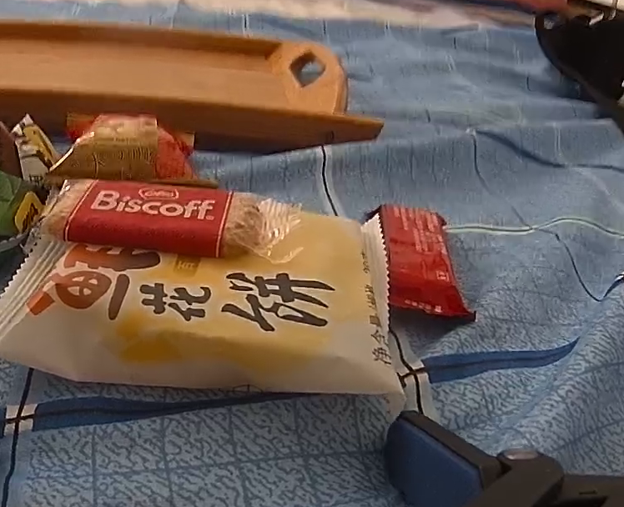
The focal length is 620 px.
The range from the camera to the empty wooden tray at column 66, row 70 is 42 cm.
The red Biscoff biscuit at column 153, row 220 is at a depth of 18 cm.
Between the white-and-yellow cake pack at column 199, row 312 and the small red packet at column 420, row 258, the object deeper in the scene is the small red packet.
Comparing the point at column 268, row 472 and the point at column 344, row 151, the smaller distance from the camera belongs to the point at column 268, row 472.
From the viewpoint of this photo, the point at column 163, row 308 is 15 cm away.
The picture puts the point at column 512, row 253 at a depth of 27 cm.
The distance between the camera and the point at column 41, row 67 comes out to 42 cm.
